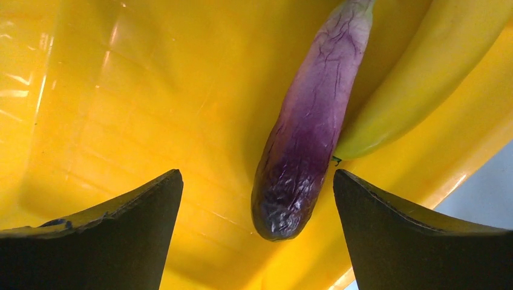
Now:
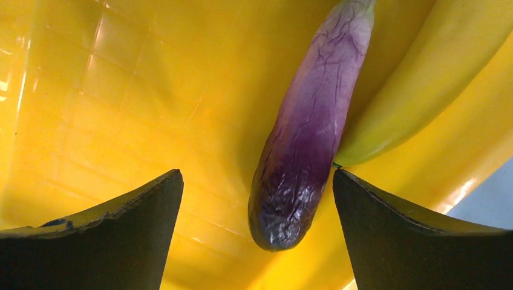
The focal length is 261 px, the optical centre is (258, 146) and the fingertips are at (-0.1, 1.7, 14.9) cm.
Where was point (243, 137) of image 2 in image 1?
[247, 130]
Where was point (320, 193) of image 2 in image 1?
[319, 183]
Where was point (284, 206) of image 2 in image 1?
[285, 195]
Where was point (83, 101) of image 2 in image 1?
[98, 94]
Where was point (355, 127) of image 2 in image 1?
[354, 122]
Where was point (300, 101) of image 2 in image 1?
[302, 96]
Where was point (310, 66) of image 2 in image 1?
[312, 63]
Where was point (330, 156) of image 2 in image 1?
[329, 148]
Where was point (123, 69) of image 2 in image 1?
[136, 64]
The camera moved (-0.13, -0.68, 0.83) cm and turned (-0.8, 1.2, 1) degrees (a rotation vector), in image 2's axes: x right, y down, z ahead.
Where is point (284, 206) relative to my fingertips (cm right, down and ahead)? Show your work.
In image 1: (285, 195)
Lens distortion: small
Corrected for the turn = (285, 195) rotated by (0.8, -1.2, -1) degrees = (280, 191)
Shift in y = 191 - 206 = -15 px
Pixels from centre = 191 - 146 = 45 px
Depth = (focal length * move down - pixels from centre * move ahead) / shift = (261 * (-0.68) - 45 * 0.83) / (-15) = (-177.48 - 37.35) / (-15) = -214.83 / (-15) = 14.3 cm
Right of the camera = (x - centre x) * depth / focal length = (284 - 258) * 14.3 / 261 = 1.4 cm
Down from the camera = (y - centre y) * depth / focal length = (206 - 146) * 14.3 / 261 = 3.3 cm
From the fingertips = (right, down, depth) - fingertips = (1.4, 3.3, 14.3) - (-0.1, 1.7, 14.9) = (1.5, 1.6, -0.6) cm
Between the fingers? yes
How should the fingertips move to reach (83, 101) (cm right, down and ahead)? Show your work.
In image 1: (98, 94)
Lens distortion: small
Corrected for the turn = (98, 94) rotated by (0.8, -1.2, -1) degrees = (89, 92)
Shift in y = 92 - 101 = -9 px, too small to triangulate
Estimated depth ~ 16.4 cm
Right of the camera = (x - centre x) * depth / focal length = (83 - 258) * 16.4 / 261 = -11.0 cm
Down from the camera = (y - centre y) * depth / focal length = (101 - 146) * 16.4 / 261 = -2.8 cm
From the fingertips = (right, down, depth) - fingertips = (-11.0, -2.8, 16.4) - (-0.1, 1.7, 14.9) = (-10.9, -4.5, 1.5) cm
Between the fingers? no
